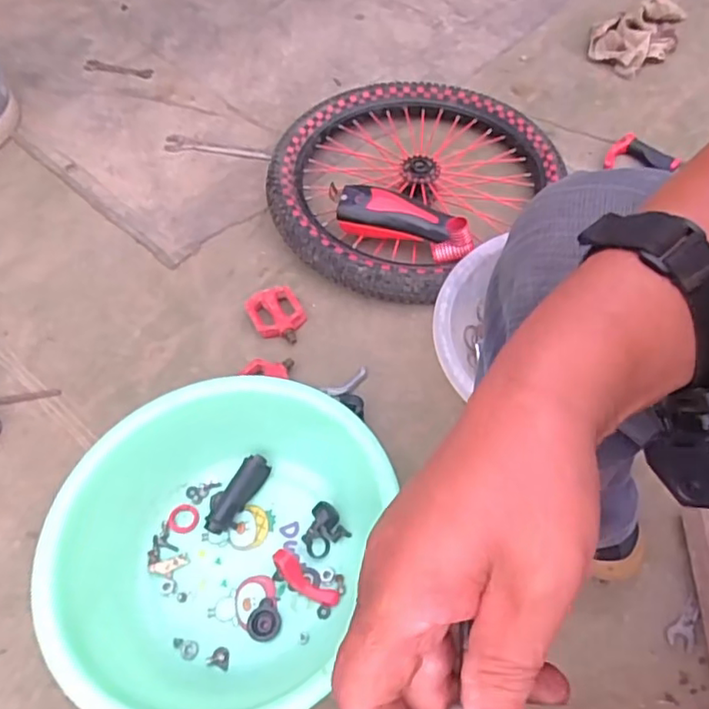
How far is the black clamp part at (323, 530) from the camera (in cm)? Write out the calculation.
Edge pixels: (303, 543), (339, 515)
Real span ≈ 5.5 cm
Span in the image = √((339 - 303)² + (543 - 515)²) = 46 px
Focal length ≈ 610 px
Depth = focal length × real span / span in the image = 610 × 5.5 / 46 = 72.9 cm
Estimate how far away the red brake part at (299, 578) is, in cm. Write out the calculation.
Edge pixels: (273, 553), (334, 606)
Real span ≈ 9.1 cm
Span in the image = √((334 - 273)² + (606 - 553)²) = 81 px
Depth = focal length × real span / span in the image = 610 × 9.1 / 81 = 68.5 cm
